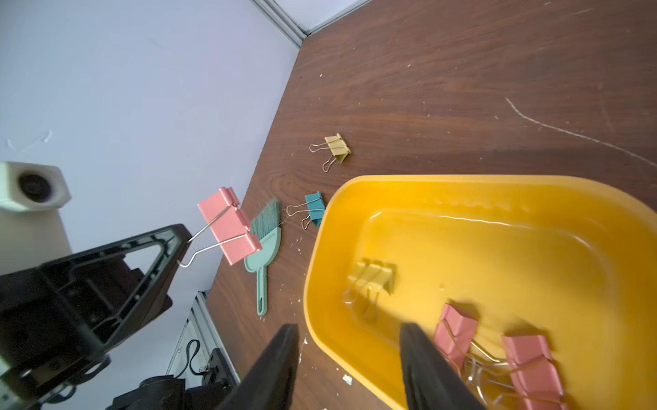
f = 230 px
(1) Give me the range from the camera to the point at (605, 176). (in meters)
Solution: 0.173
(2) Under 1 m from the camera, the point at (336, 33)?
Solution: yes
